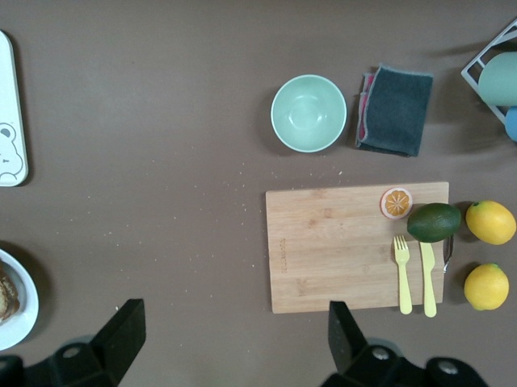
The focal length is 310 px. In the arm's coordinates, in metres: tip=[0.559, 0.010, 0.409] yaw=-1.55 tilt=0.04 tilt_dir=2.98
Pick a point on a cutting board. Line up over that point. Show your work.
Cutting board: pixel (331, 235)
Spot straight below the gripper: (253, 192)
Gap right in the picture: about 0.140 m
Gap up in the picture: about -0.079 m
Picture right, in the arm's axes = (cos(yaw), sin(yaw)) = (cos(-1.55), sin(-1.55)) = (0.021, -1.000)
Picture up, in the arm's axes = (-sin(yaw), cos(yaw)) = (1.000, 0.021)
Move = gap right * picture right + gap up * picture up = 0.140 * (0.021, -1.000) + (-0.079) * (1.000, 0.021) = (-0.076, -0.142) m
Target = tip + move = (0.559, 0.010) + (-0.076, -0.142) = (0.483, -0.132) m
Length of the move = sqrt((-0.076)^2 + (-0.142)^2) = 0.161 m
Lined up before the move (within 0.02 m)? 0.161 >= 0.02, so no
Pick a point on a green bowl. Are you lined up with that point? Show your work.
Green bowl: pixel (309, 105)
Spot straight below the gripper: (253, 192)
Gap right in the picture: about 0.096 m
Gap up in the picture: about 0.152 m
Picture right, in the arm's axes = (cos(yaw), sin(yaw)) = (cos(-1.55), sin(-1.55)) = (0.021, -1.000)
Picture up, in the arm's axes = (-sin(yaw), cos(yaw)) = (1.000, 0.021)
Move = gap right * picture right + gap up * picture up = 0.096 * (0.021, -1.000) + 0.152 * (1.000, 0.021) = (0.154, -0.093) m
Target = tip + move = (0.559, 0.010) + (0.154, -0.093) = (0.713, -0.083) m
Length of the move = sqrt(0.154^2 + (-0.093)^2) = 0.180 m
Lined up (within 0.02 m)? 0.180 >= 0.02, so no
